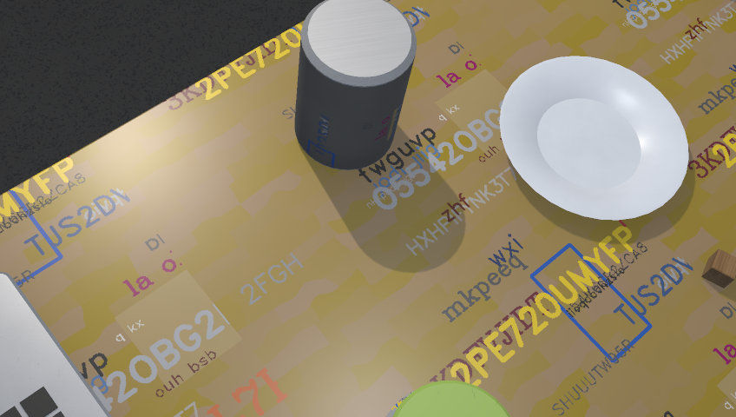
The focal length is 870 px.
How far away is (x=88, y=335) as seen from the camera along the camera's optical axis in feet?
1.798

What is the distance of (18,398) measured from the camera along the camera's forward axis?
0.513 m

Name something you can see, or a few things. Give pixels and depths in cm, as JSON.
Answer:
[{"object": "can", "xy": [351, 81], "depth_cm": 53.1}, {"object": "plate", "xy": [594, 137], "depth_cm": 66.1}, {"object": "cube", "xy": [720, 268], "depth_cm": 60.4}]

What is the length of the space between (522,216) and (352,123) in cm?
14.7

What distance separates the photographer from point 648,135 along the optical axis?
0.663 metres

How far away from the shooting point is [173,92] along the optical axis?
154.5 cm

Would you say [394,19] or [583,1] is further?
[583,1]

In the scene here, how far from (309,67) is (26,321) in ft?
0.773

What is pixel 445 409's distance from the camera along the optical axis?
440 mm

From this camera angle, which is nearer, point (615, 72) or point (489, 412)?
point (489, 412)

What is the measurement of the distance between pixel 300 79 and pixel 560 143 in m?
0.211

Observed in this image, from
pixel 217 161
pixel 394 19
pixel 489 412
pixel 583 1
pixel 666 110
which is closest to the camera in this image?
pixel 489 412

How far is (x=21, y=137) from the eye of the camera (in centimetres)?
146.7

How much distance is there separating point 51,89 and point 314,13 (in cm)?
110.3

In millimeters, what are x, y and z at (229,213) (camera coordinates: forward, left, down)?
(600, 96, 3)

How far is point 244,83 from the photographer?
65.2cm

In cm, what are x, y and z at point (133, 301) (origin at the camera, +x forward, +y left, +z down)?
(56.2, 15.2, 6.0)

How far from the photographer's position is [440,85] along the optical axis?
26.47 inches
